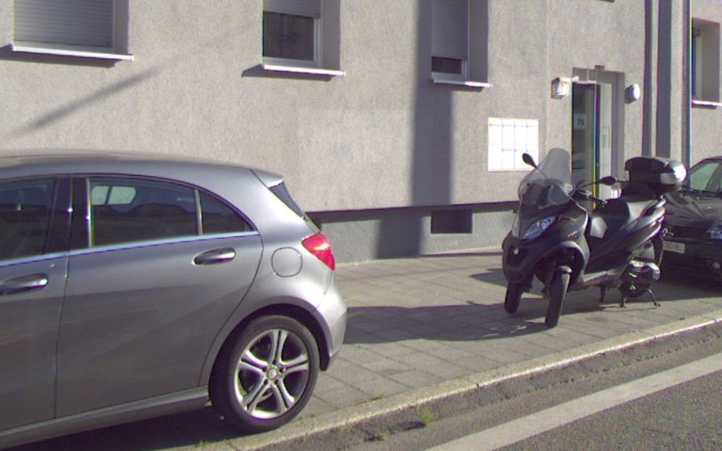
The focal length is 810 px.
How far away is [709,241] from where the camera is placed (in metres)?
8.46

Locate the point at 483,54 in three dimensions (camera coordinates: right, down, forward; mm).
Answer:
(1674, -2244, 10853)

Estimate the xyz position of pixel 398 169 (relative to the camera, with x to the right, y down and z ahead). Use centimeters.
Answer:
(46, -67, 990)

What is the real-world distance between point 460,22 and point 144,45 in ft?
15.6

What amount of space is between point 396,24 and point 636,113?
17.8 feet

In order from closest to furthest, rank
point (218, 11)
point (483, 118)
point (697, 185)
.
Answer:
point (218, 11) → point (697, 185) → point (483, 118)

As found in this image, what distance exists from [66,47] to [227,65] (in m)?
1.67

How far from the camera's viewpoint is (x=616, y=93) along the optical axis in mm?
13039

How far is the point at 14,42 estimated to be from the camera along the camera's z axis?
7402 mm

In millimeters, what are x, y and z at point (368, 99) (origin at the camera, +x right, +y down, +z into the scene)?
(90, -1439, 9500)

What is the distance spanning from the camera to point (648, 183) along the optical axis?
26.1ft

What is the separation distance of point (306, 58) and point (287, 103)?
89 centimetres

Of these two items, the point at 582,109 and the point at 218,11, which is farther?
the point at 582,109

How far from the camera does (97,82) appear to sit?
295 inches

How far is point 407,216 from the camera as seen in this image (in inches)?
401

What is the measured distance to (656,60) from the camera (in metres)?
13.3

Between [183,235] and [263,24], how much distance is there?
5625 mm

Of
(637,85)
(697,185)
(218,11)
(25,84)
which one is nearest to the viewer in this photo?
(25,84)

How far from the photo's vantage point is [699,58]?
49.3 ft

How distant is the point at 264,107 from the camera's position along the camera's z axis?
865 cm

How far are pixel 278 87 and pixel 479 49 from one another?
11.3 ft

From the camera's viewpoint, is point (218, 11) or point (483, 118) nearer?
point (218, 11)
